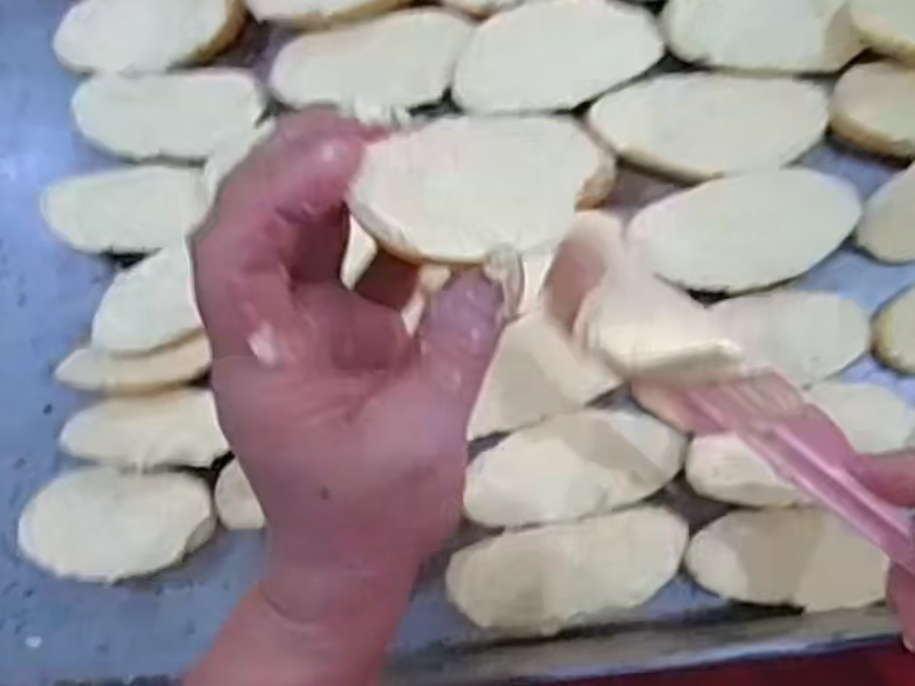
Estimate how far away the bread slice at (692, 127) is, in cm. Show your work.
Edge pixels: (588, 127), (827, 127)
Actual size ≈ 9.6 cm
Size in pixels = 827 - 588 = 239 px
Focal length ≈ 950 px
Distance = focal length * actual size / size in pixels = 950 * 9.6 / 239 = 38.2 cm
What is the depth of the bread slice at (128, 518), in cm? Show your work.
Edge pixels: (17, 521), (213, 533)
Actual size ≈ 8.5 cm
Size in pixels = sqrt((213 - 17)^2 + (533 - 521)^2) = 196 px
Distance = focal length * actual size / size in pixels = 950 * 8.5 / 196 = 41.2 cm
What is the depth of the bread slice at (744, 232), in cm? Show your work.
Edge pixels: (641, 254), (861, 209)
Actual size ≈ 8.9 cm
Size in pixels = sqrt((861 - 641)^2 + (254 - 209)^2) = 225 px
Distance = focal length * actual size / size in pixels = 950 * 8.9 / 225 = 37.6 cm
